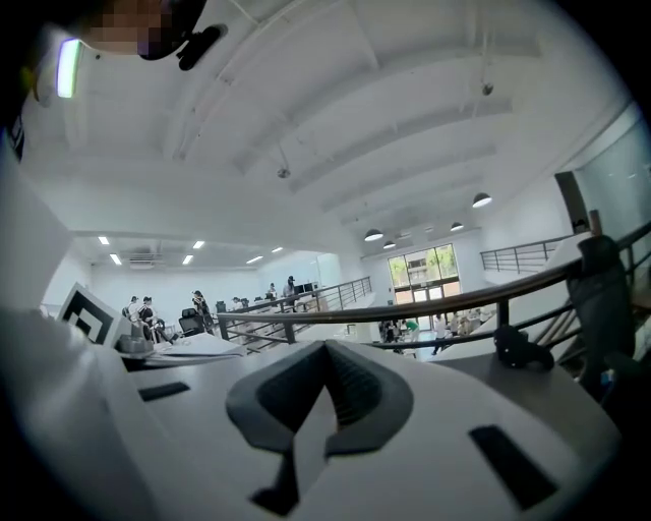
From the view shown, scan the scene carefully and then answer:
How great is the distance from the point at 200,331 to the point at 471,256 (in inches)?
367.20

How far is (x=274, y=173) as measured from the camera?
299.3 cm

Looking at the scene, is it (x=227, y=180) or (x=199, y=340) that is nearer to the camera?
(x=199, y=340)

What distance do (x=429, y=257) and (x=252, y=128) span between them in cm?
724.3

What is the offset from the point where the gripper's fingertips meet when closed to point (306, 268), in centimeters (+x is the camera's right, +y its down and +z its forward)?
(-78.0, 5.4, 564.1)

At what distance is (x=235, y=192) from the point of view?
2.618 meters

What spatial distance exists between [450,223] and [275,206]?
654.1 cm

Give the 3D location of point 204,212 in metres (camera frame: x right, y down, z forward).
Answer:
(-2.004, -0.870, 2.061)

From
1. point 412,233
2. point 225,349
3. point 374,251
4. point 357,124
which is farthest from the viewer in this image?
point 374,251

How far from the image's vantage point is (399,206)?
4.904m

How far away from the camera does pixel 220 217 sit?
2.298 meters

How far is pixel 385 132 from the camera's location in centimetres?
250.0

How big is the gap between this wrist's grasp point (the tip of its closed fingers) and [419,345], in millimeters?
896

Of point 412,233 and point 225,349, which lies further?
point 412,233

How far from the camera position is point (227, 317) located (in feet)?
5.734

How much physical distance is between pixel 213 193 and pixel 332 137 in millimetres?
2468

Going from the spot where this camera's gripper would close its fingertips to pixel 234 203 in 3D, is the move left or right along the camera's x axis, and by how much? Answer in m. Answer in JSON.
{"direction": "left", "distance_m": 1.780}

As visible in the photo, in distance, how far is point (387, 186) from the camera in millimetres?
4002

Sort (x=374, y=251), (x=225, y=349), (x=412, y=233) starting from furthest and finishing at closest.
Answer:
1. (x=374, y=251)
2. (x=412, y=233)
3. (x=225, y=349)

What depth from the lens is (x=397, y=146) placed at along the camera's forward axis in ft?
9.110

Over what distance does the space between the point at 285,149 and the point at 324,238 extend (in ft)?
9.646

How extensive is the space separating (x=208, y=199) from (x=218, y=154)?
876 millimetres

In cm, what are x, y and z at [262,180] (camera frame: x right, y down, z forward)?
(-146.9, -192.6, 310.0)

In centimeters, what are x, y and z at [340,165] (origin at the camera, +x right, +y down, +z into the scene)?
(28.0, -222.8, 307.9)

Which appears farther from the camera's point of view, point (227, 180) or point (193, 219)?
point (227, 180)

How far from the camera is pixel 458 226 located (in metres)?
4.991

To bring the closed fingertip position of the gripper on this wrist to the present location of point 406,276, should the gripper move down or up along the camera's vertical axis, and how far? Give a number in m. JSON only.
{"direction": "down", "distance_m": 0.428}
